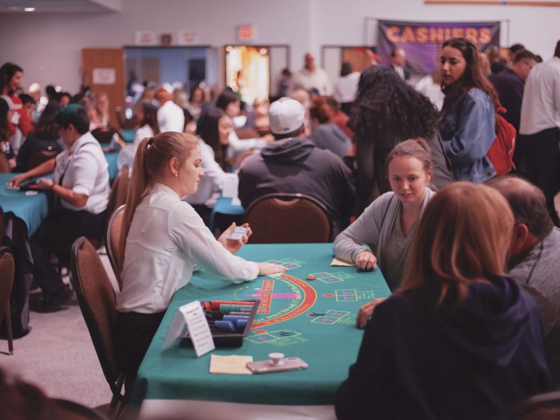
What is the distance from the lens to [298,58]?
43.1ft

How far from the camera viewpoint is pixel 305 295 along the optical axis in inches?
92.5

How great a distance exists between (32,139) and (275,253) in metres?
3.93

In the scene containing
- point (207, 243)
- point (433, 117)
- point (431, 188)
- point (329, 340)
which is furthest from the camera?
point (433, 117)

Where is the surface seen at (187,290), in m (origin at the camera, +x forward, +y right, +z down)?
(2.43, -0.33, 0.29)

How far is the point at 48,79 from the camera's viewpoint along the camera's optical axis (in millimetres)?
13459

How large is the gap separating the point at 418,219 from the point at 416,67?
11419mm

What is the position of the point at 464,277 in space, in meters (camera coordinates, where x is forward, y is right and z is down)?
(1.43, 0.39, 0.14)

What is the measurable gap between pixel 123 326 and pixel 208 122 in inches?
130

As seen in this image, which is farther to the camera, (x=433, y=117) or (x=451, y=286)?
(x=433, y=117)

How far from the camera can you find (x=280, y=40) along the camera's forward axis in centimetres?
1309

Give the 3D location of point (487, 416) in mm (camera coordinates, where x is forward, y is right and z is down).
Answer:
(1442, 438, 435)

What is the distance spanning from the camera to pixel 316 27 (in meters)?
13.4

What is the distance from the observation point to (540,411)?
1.28m

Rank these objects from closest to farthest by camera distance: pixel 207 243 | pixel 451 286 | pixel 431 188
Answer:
pixel 451 286 → pixel 207 243 → pixel 431 188

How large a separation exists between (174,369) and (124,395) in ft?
2.23

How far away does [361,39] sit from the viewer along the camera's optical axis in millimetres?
13443

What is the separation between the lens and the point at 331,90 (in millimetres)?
12991

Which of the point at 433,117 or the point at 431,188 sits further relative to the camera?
the point at 433,117

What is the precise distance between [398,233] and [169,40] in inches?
440

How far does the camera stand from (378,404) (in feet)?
4.87

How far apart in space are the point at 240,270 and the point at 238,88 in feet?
36.5

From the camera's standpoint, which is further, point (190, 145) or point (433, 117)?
point (433, 117)
